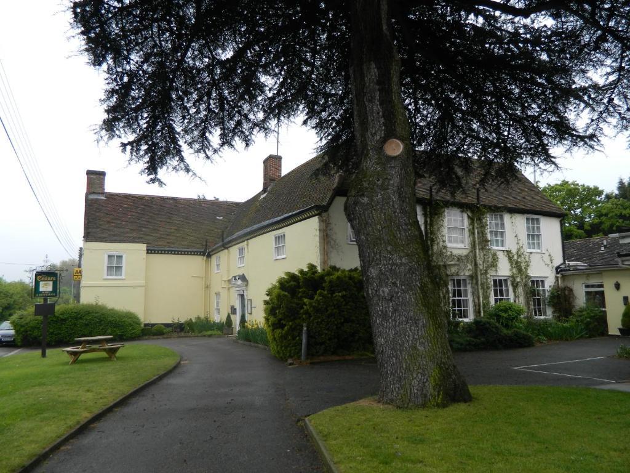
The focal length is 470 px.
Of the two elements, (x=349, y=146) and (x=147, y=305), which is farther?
(x=147, y=305)

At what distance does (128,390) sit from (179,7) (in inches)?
300

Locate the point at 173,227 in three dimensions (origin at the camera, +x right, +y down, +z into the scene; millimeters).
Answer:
(-9544, -600, 31344)

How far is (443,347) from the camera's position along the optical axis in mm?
7020

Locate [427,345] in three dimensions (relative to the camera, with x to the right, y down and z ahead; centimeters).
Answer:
(167, 162, 694)

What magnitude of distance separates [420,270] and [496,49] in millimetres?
5555

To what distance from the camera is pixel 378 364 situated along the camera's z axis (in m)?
7.33

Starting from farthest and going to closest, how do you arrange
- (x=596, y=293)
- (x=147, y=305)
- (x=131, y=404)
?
(x=147, y=305) → (x=596, y=293) → (x=131, y=404)

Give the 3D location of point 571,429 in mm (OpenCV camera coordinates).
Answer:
(3177, 2391, 5773)

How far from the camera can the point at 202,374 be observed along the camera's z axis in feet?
40.4

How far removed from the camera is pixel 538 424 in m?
6.02

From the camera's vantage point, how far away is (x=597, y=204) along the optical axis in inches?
1683

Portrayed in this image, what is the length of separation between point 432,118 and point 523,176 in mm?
15693

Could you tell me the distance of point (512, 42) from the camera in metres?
9.39

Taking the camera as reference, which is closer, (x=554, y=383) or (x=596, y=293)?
(x=554, y=383)

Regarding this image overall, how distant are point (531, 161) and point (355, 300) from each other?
6450mm

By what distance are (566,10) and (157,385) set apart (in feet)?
37.7

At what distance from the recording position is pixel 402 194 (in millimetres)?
7535

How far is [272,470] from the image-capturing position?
17.3 ft

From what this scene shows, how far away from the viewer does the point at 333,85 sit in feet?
38.1

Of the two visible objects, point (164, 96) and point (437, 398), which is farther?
point (164, 96)

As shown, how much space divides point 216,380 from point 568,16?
10.9m

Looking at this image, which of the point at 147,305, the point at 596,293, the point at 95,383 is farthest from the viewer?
the point at 147,305
